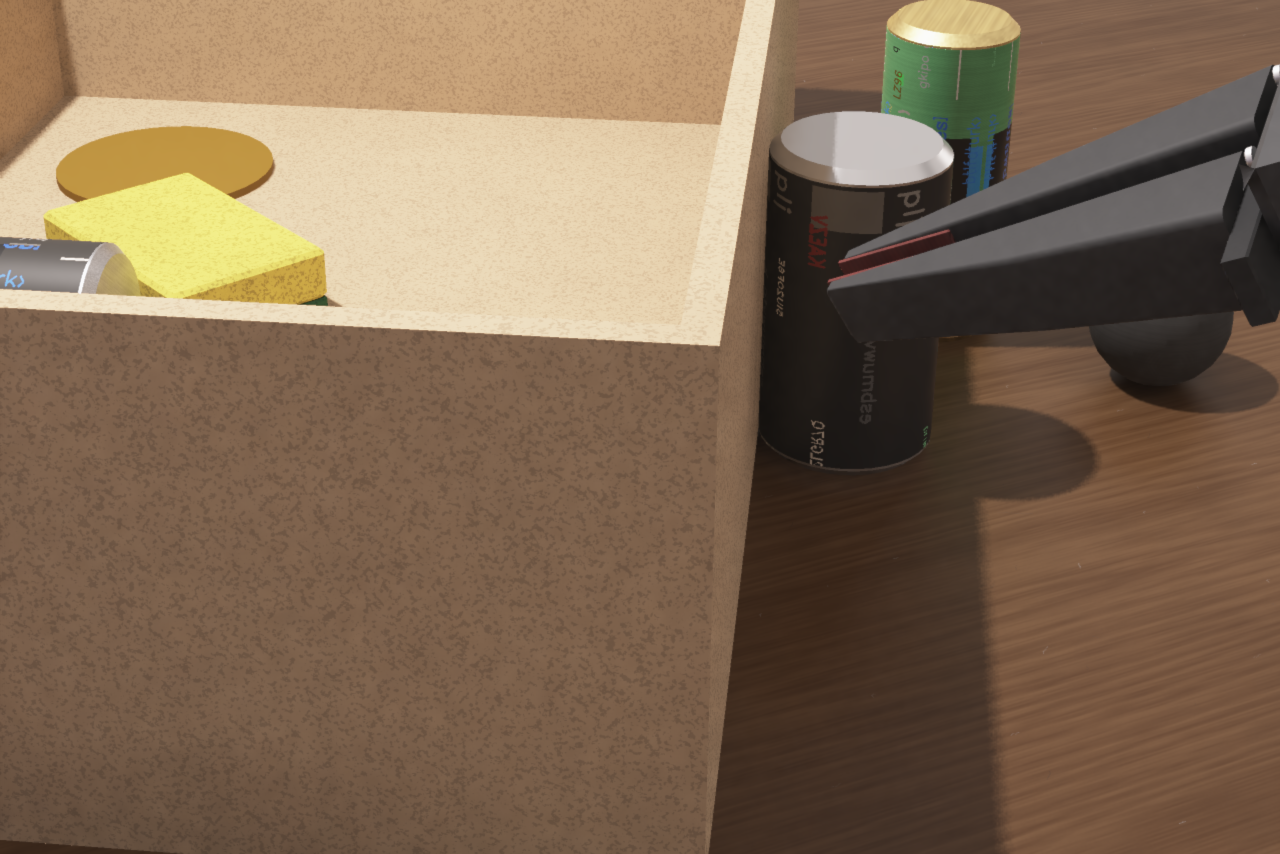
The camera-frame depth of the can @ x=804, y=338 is 76.8 cm.
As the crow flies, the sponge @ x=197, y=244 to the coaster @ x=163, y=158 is 16.8 cm.
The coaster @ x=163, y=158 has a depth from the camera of 104.8 cm.
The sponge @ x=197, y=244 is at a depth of 89.7 cm.
